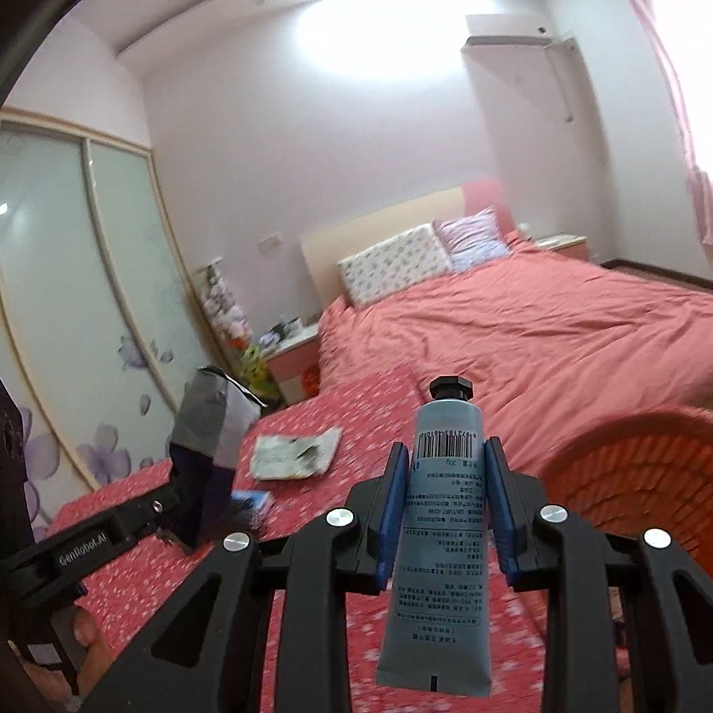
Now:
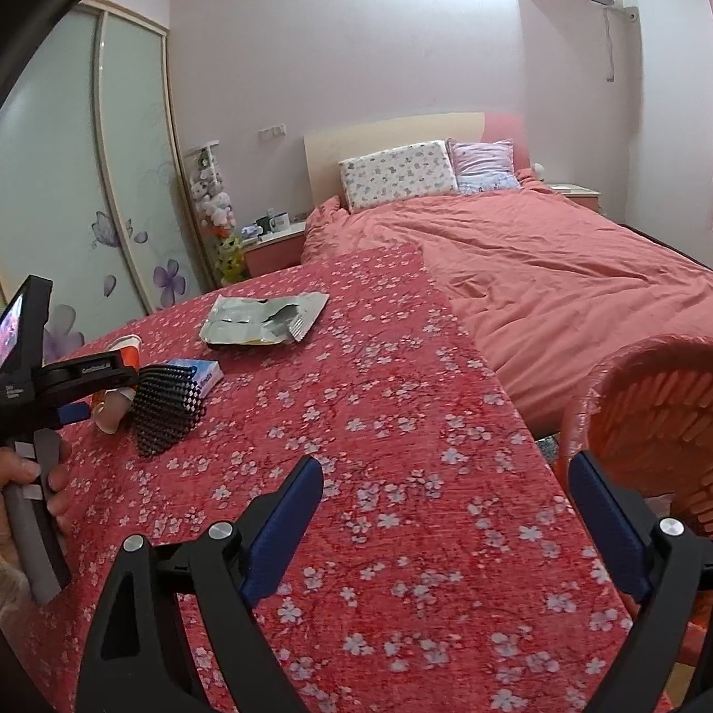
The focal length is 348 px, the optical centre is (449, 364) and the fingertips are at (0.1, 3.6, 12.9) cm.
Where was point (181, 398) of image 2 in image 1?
[247, 521]
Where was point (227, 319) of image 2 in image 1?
[269, 458]
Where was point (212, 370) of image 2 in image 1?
[266, 499]
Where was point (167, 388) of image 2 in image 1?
[235, 514]
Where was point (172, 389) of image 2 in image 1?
[239, 515]
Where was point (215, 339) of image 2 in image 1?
[263, 476]
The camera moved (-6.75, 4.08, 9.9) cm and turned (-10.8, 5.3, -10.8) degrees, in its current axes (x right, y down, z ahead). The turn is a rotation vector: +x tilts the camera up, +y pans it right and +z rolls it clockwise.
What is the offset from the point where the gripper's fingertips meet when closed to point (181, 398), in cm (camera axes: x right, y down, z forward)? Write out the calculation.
Same point in image 1: (247, 521)
Lens distortion: too large to triangulate
Depth by eye ≈ 20.3 cm
Right of the camera ≈ -20.1 cm
Down from the camera ≈ 2.6 cm
From the fingertips = (right, down, depth) - fingertips = (-20.1, 2.6, 20.3) - (0.1, 3.6, 12.9) = (-20.2, -1.0, 7.4) cm
Between the fingers? no
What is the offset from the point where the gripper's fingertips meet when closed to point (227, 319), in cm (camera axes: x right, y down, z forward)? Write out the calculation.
Same point in image 1: (269, 458)
Lens distortion: too large to triangulate
Depth by eye ≈ 27.7 cm
Right of the camera ≈ -20.9 cm
Down from the camera ≈ -4.3 cm
From the fingertips = (right, down, depth) - fingertips = (-20.9, -4.3, 27.7) - (0.1, 3.6, 12.9) = (-21.0, -7.9, 14.8) cm
Between the fingers? no
